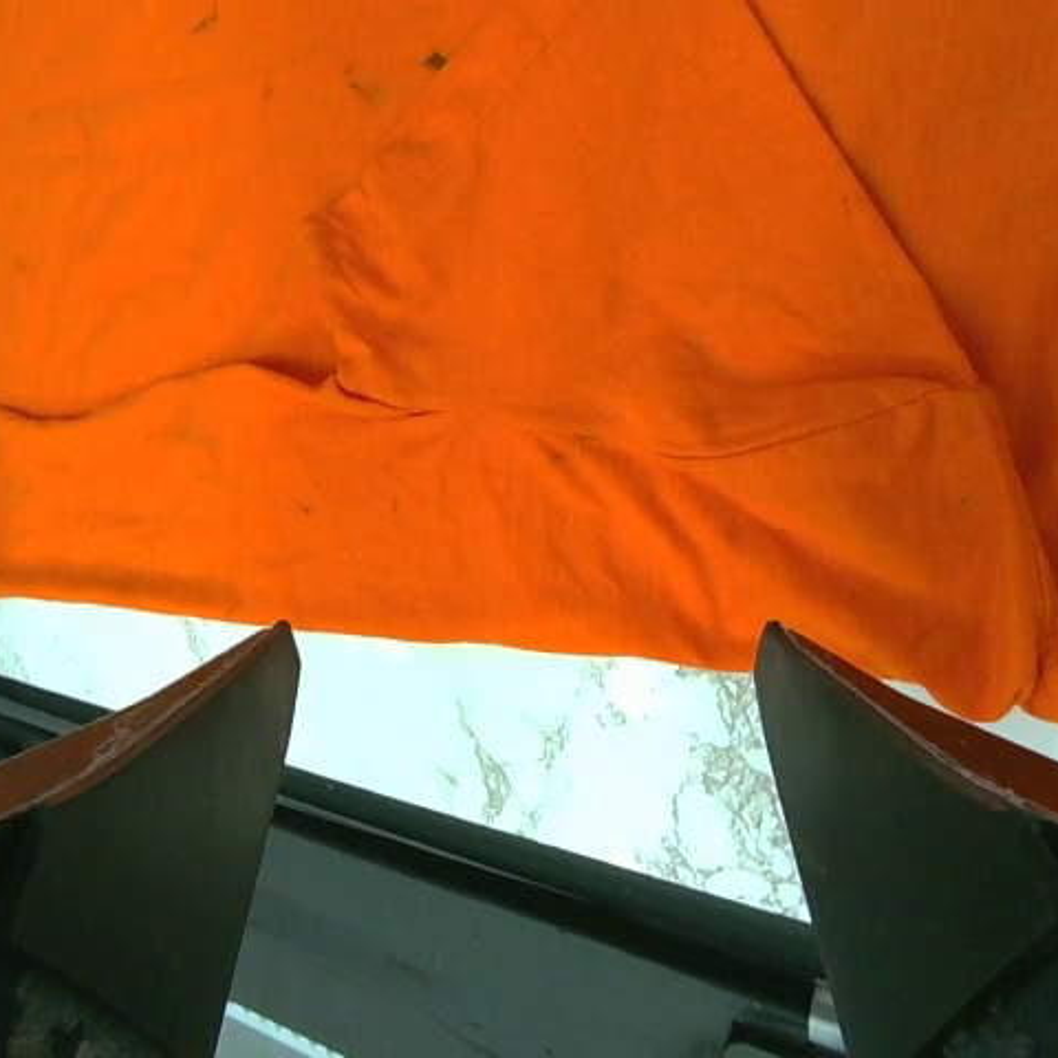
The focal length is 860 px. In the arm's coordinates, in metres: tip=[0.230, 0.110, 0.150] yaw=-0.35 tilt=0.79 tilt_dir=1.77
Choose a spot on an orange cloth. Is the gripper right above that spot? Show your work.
Orange cloth: at (657, 329)
Where the gripper would land: (733, 515)
Offset right in the image ≈ -0.024 m
Offset up in the image ≈ 0.056 m
Image right, in the arm's axes = (cos(yaw), sin(yaw)) = (cos(-0.35), sin(-0.35)) = (0.939, -0.343)
Image up, in the arm's axes = (-sin(yaw), cos(yaw)) = (0.343, 0.939)
Move = offset right * image right + offset up * image up = -0.024 * (0.939, -0.343) + 0.056 * (0.343, 0.939) = (-0.003, 0.061) m
New position = tip + move = (0.230, 0.110) + (-0.003, 0.061) = (0.227, 0.171) m
Length of the move = sqrt((-0.003)^2 + 0.061^2) = 0.061 m
Lined up (within 0.02 m)? 0.061 >= 0.02, so no
